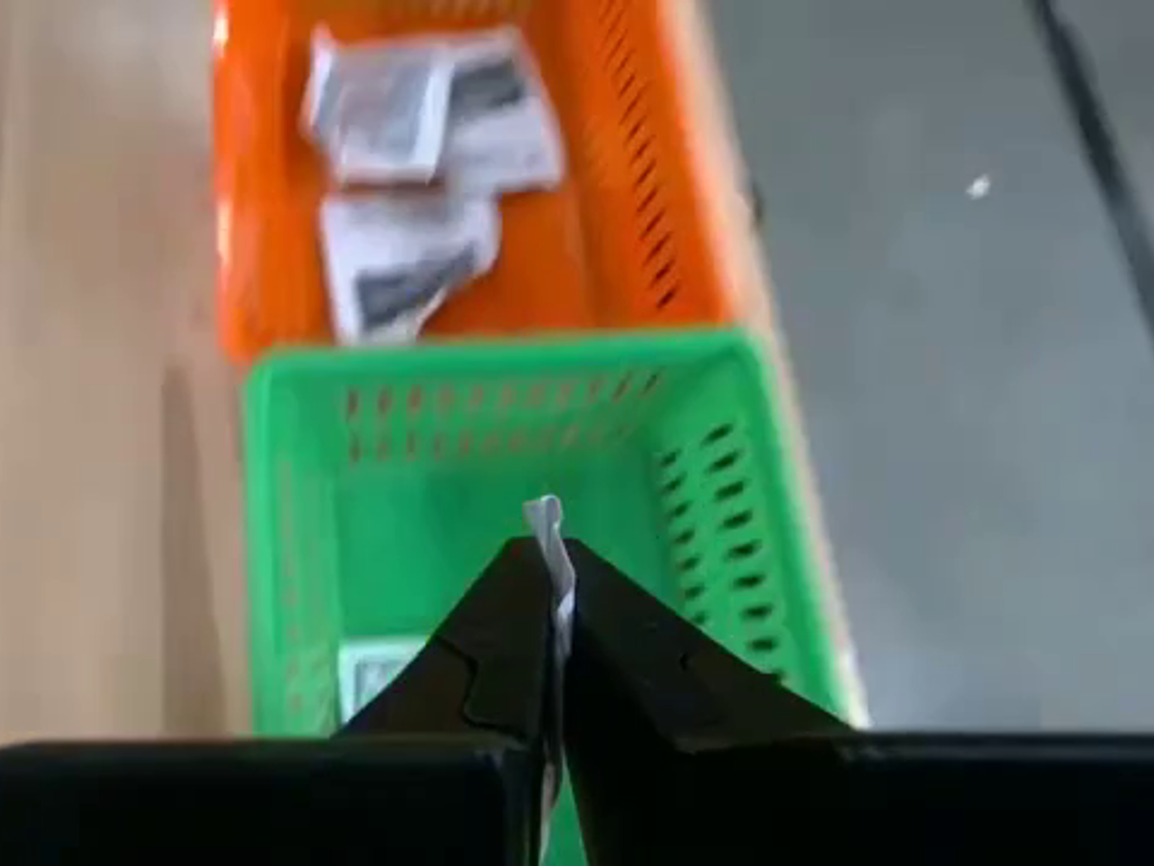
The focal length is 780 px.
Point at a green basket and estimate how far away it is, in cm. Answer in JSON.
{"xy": [407, 441], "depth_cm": 19.3}
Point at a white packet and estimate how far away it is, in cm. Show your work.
Pixel: (412, 244)
Endpoints: (325, 271), (490, 265)
Size in the image = √((490 - 325)² + (271 - 265)²) = 165 px
Actual size ≈ 4.7 cm
Depth = focal length × actual size / size in the image = 780 × 4.7 / 165 = 22.2 cm
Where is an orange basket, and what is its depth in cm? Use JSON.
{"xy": [611, 263], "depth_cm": 22.2}
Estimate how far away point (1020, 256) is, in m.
1.35
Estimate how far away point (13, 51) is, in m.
0.23
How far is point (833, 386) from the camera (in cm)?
122.2
